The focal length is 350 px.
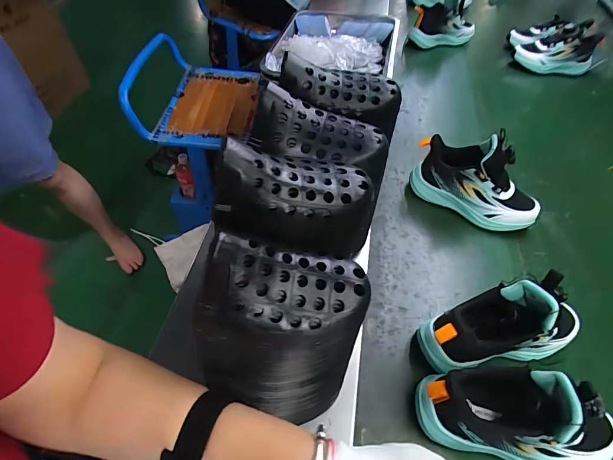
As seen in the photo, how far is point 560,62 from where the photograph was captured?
2.835 feet

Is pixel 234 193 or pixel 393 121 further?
pixel 393 121

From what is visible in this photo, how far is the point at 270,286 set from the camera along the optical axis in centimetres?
25.2

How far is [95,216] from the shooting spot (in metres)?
1.177

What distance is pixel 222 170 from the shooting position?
0.253 metres

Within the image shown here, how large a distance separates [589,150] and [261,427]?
0.809m

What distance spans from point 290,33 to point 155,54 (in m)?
0.473

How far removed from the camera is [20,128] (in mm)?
839

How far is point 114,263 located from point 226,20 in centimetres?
89.6

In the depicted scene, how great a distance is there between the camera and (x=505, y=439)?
13.18 inches

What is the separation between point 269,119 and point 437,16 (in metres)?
0.783

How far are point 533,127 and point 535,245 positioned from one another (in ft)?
1.036

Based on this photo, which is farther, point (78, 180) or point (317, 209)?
point (78, 180)

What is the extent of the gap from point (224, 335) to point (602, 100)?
102.2 cm

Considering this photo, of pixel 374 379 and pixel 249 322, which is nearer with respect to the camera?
pixel 249 322

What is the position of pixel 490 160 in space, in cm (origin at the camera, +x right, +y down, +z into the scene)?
(26.7, -10.1, 51.3)

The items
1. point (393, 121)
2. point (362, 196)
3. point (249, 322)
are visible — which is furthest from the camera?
point (393, 121)

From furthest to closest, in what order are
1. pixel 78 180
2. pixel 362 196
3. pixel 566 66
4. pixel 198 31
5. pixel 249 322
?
pixel 198 31 > pixel 78 180 > pixel 566 66 > pixel 362 196 > pixel 249 322

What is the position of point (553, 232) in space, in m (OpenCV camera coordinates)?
(0.403, 0.003, 0.576)

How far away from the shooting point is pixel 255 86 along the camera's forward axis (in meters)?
1.033

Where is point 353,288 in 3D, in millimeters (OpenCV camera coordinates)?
(36, 45, 271)

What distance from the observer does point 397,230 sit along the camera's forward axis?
0.565 metres

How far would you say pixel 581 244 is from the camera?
0.575 meters
